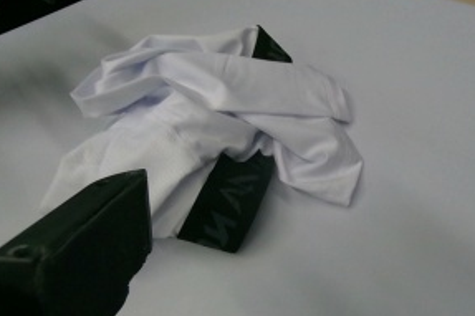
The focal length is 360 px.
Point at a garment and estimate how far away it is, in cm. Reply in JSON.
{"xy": [212, 105], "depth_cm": 24.0}
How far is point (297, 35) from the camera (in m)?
0.369
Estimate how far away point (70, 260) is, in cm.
6.0
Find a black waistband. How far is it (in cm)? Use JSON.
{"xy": [230, 202], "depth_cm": 21.0}
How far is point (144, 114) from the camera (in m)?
0.230
